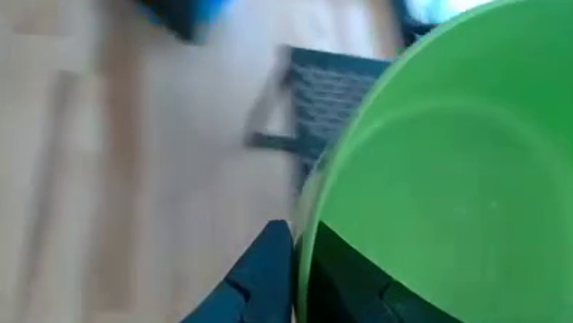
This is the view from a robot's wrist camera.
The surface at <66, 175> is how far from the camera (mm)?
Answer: 404 millimetres.
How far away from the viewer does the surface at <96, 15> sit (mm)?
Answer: 490 millimetres.
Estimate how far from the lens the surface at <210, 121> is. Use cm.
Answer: 47.6 centimetres.
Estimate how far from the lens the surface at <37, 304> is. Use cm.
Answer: 35.1 centimetres.
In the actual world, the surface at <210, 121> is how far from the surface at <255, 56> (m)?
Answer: 0.106 metres.
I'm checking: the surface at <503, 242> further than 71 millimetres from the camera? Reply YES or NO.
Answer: YES.
